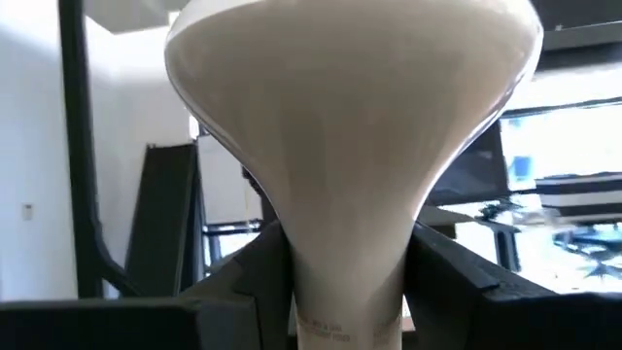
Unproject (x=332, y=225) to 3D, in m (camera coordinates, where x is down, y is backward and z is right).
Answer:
(0.012, -0.077, 0.004)

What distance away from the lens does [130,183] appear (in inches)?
117.12

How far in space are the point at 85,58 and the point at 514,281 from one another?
30.73 inches

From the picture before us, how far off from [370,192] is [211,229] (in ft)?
9.860

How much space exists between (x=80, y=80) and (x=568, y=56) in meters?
3.713

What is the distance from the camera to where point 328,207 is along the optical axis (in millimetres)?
75

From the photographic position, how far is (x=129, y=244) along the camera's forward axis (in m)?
2.756

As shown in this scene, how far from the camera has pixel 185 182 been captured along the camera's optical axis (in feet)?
9.065

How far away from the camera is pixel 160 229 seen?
2709 mm

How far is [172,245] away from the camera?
2.642m

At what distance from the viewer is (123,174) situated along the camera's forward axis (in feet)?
9.535

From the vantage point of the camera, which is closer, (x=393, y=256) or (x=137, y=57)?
(x=393, y=256)

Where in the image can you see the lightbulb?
[350,126]

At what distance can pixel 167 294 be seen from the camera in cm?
253.0

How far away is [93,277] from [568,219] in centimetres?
212.6

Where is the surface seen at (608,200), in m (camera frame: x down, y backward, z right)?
(0.133, -1.701, 1.591)

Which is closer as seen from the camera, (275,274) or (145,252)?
(275,274)

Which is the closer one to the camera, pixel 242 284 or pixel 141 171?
pixel 242 284
